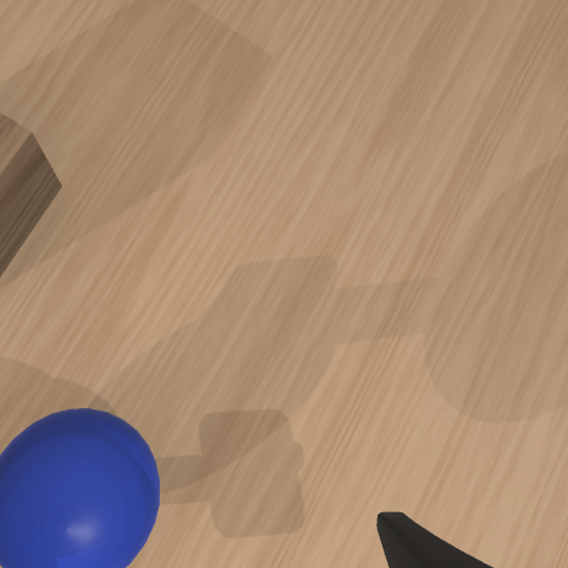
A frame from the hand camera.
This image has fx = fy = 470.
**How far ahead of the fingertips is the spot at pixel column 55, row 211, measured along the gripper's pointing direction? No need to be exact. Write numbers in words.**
five centimetres

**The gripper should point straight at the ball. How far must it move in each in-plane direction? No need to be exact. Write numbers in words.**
left two centimetres, up two centimetres

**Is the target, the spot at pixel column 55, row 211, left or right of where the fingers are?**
left

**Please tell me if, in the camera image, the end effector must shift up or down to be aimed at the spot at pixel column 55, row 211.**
up

